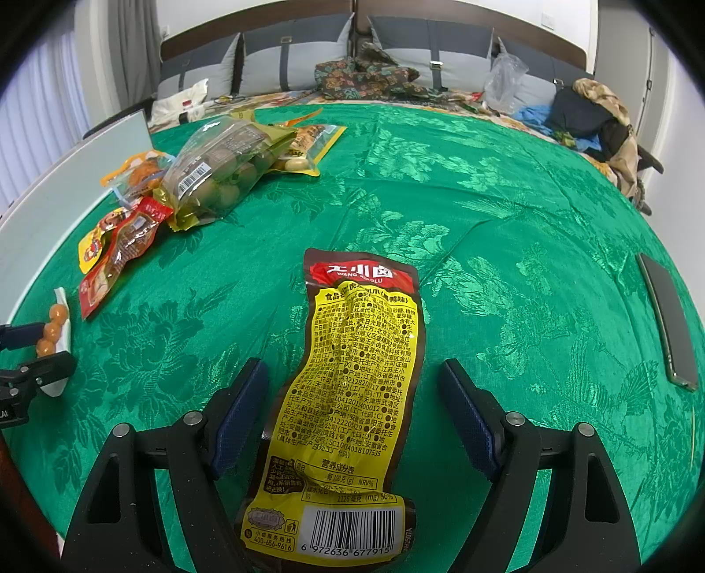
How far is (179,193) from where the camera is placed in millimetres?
160

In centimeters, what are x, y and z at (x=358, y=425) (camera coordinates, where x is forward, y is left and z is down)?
(9.2, -0.3, 4.9)

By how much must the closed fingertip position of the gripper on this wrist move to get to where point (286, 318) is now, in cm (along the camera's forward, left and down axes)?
(1.1, 3.4, -2.3)

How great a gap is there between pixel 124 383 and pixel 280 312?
0.106 m

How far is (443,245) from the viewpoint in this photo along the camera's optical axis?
17.4 centimetres

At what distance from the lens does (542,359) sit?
119 mm

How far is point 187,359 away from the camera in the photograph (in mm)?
122

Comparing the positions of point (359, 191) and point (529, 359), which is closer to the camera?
point (529, 359)

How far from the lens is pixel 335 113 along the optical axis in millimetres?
398

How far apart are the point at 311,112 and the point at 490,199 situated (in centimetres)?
36.5

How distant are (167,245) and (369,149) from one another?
234 mm

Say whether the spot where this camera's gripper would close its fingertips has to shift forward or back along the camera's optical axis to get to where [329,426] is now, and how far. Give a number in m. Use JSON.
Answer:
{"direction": "back", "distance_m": 0.039}

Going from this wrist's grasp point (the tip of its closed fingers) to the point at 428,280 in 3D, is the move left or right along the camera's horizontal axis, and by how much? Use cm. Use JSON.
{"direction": "right", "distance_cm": 4.6}

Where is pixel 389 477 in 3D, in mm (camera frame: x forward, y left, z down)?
(82, -15, 68)

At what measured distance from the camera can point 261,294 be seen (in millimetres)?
150

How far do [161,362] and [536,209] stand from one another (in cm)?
32.3

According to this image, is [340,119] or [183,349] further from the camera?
[340,119]

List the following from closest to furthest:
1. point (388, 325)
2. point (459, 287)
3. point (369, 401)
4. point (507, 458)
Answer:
point (507, 458) → point (369, 401) → point (388, 325) → point (459, 287)

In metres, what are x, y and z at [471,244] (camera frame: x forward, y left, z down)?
(0.175, -0.085, -0.033)

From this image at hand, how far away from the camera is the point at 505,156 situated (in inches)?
11.73

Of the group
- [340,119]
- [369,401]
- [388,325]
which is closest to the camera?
[369,401]

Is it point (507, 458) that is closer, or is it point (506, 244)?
point (507, 458)

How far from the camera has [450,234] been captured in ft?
0.596

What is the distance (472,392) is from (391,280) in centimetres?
6.9

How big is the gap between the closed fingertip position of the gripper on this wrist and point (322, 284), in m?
0.043

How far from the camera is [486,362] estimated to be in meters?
0.121

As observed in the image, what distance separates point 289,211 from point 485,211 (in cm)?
16.1
